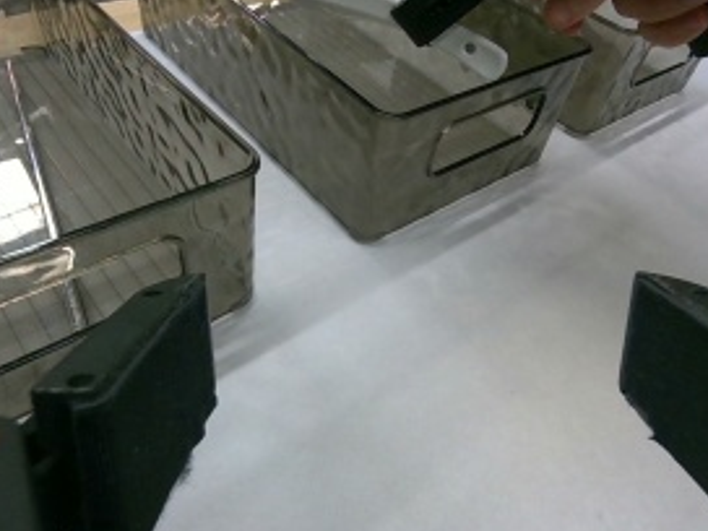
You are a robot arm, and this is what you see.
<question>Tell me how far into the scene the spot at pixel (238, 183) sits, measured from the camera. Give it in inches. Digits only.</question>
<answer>8</answer>
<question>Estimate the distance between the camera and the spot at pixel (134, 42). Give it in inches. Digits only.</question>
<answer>10</answer>
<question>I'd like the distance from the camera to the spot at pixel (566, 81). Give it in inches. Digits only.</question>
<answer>12</answer>
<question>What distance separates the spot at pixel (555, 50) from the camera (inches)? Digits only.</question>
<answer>13</answer>
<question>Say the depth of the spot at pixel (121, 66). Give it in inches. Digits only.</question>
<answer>11</answer>
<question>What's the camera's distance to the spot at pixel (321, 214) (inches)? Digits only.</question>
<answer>12</answer>
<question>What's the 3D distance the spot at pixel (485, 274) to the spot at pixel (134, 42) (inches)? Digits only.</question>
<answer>8</answer>
